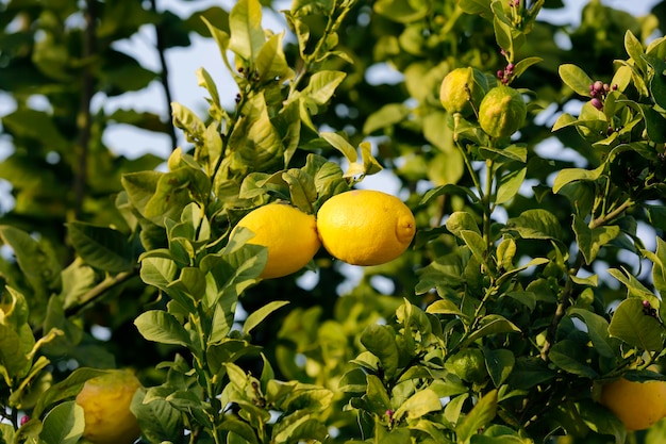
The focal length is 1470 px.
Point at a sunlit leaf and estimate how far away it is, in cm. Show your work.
Position in the image: (636, 326)
Edges: (615, 309), (663, 347)
Size in pixels = sqrt((663 - 615)^2 + (347 - 309)^2) = 61 px
Actual size ≈ 5.2 cm
Depth = focal length * actual size / size in pixels = 1470 * 5.2 / 61 = 125.3 cm
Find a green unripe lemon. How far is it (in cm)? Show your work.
Position in the image: (502, 112)
Edges: (492, 135), (512, 88)
Size in pixels = sqrt((512 - 492)^2 + (135 - 88)^2) = 51 px
Actual size ≈ 4.5 cm
Depth = focal length * actual size / size in pixels = 1470 * 4.5 / 51 = 129.7 cm
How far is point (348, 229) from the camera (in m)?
1.281
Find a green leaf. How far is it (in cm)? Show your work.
Position in the image: (65, 389)
Edges: (33, 410), (100, 370)
Size in pixels = sqrt((100 - 33)^2 + (410 - 370)^2) = 78 px
Actual size ≈ 7.1 cm
Depth = focal length * actual size / size in pixels = 1470 * 7.1 / 78 = 133.8 cm
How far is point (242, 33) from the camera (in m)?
1.379
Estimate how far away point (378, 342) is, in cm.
124.6
